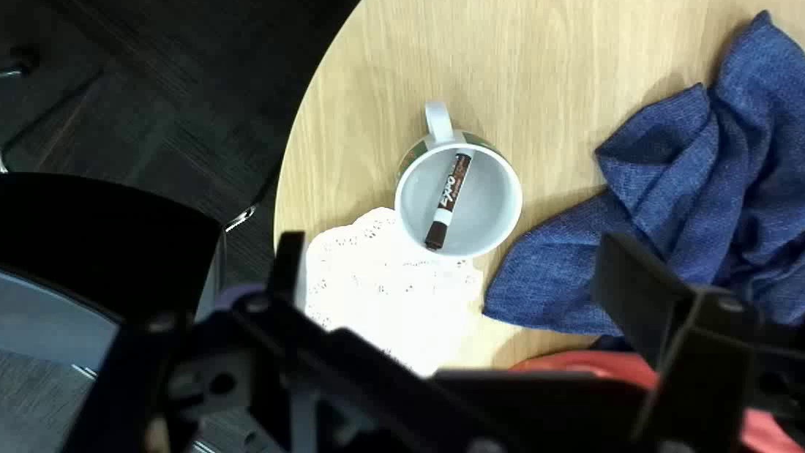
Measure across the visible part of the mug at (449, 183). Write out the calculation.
Actual size ≈ 12.4 cm
Opposite edges: (401, 162), (520, 214)
Size in pixels = sqrt((520 - 401)^2 + (214 - 162)^2) = 130 px
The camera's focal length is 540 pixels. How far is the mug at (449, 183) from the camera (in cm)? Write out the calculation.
Distance = focal length * actual size / size in pixels = 540 * 12.4 / 130 = 51.5 cm
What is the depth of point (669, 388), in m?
0.083
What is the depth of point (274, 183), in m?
1.380
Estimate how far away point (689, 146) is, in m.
0.537
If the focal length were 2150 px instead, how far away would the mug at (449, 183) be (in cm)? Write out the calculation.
Distance = focal length * actual size / size in pixels = 2150 * 12.4 / 130 = 205.1 cm
